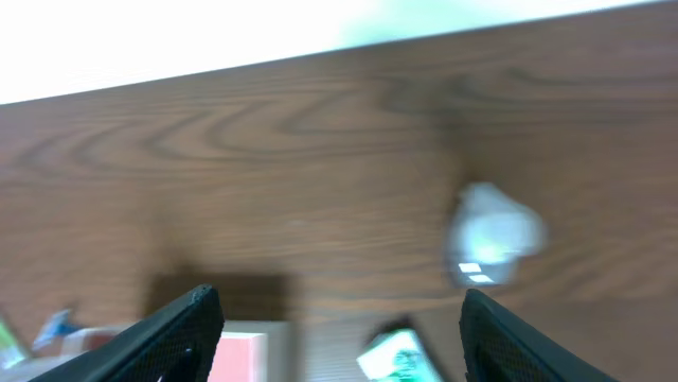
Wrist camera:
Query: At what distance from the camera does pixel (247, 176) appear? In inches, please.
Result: about 17.7 in
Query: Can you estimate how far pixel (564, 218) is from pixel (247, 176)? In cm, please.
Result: about 38.1 cm
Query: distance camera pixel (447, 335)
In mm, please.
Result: about 370 mm
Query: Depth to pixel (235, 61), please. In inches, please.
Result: about 18.6 in
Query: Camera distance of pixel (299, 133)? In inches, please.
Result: about 17.9 in
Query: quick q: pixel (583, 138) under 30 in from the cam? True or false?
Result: true
